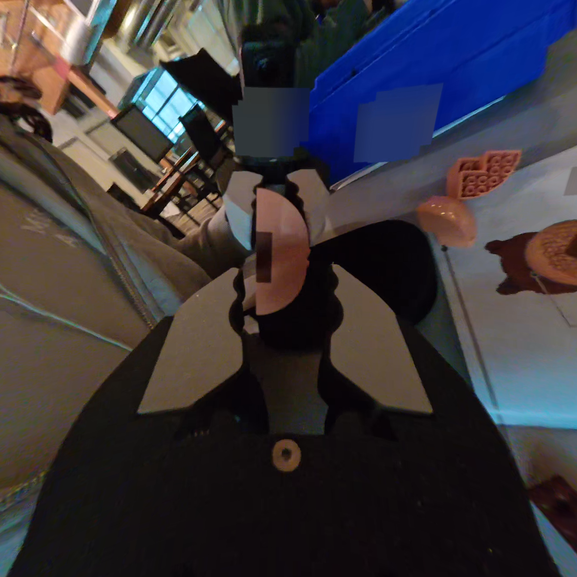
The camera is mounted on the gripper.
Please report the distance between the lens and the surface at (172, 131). 4678 mm.
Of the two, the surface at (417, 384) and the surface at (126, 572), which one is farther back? The surface at (417, 384).
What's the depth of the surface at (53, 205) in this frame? 203 mm.
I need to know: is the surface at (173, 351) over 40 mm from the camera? Yes.
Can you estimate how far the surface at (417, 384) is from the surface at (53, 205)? 286 mm.
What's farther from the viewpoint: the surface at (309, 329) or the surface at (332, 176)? The surface at (332, 176).
